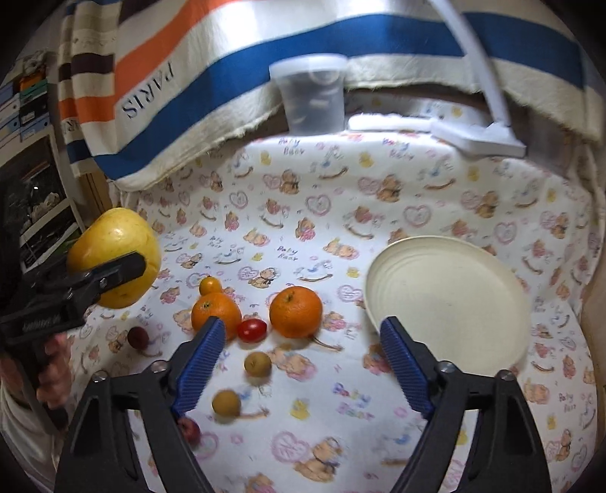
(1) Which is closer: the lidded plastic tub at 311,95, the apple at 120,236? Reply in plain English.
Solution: When the lidded plastic tub at 311,95 and the apple at 120,236 are compared by distance to the camera, the closer is the apple.
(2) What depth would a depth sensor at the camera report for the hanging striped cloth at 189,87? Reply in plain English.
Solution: The hanging striped cloth at 189,87 appears at a camera distance of 22.9cm.
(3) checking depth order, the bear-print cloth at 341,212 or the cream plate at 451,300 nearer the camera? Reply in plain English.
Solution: From the camera's viewpoint, the closer of the bear-print cloth at 341,212 and the cream plate at 451,300 is the cream plate.
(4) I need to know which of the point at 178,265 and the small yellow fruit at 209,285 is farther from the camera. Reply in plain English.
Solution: Of the point at 178,265 and the small yellow fruit at 209,285, the more distant from the viewpoint is the point at 178,265.
